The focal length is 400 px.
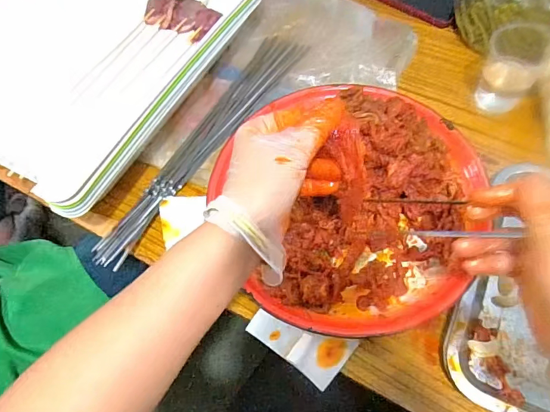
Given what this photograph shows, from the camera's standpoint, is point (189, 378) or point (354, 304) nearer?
point (354, 304)

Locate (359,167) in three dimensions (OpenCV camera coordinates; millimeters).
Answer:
(62, -28, 292)

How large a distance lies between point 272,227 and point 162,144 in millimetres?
296

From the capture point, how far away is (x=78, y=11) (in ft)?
1.72

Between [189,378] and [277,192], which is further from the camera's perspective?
[189,378]

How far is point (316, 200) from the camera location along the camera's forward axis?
0.41m

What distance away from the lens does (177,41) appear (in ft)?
1.78

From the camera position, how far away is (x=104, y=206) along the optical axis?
483 millimetres

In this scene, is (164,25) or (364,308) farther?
(164,25)

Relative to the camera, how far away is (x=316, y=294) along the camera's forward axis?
377 millimetres

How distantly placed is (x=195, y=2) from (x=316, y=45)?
0.17 m

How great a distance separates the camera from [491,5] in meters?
0.49

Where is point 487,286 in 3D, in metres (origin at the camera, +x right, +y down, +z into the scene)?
(0.207, 0.078, 0.390)

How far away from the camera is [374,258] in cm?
41.2

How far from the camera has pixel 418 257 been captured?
411 mm

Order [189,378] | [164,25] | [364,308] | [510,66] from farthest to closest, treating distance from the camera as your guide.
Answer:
1. [189,378]
2. [164,25]
3. [510,66]
4. [364,308]

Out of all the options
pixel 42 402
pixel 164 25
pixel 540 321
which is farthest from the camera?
pixel 164 25

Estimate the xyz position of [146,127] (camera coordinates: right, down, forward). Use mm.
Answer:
(-137, -85, 433)

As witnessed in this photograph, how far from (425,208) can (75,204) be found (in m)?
0.35

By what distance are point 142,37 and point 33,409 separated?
46.7cm

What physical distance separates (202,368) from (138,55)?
0.68 m

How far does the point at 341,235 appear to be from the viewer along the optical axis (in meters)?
0.42

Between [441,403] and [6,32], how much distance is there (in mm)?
615
